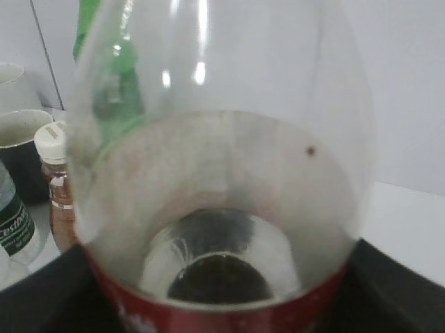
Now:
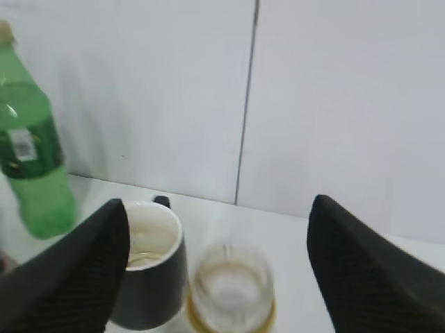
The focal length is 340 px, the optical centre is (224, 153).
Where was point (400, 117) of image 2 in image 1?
out of view
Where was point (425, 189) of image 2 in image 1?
out of view
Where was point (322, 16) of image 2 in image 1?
out of view
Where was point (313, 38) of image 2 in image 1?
out of view
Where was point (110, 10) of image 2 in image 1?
out of view
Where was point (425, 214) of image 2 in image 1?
out of view
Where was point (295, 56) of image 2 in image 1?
out of view
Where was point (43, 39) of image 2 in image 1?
out of view
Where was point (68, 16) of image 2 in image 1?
out of view
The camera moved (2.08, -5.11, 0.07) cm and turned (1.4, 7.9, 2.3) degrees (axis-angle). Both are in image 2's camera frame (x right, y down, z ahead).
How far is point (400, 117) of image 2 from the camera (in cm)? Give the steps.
Match in image 1: out of view, so can't triangulate
Depth by eye ≈ 37.0 cm
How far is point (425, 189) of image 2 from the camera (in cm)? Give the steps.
Match in image 1: out of view, so can't triangulate
Depth by eye ≈ 39.9 cm
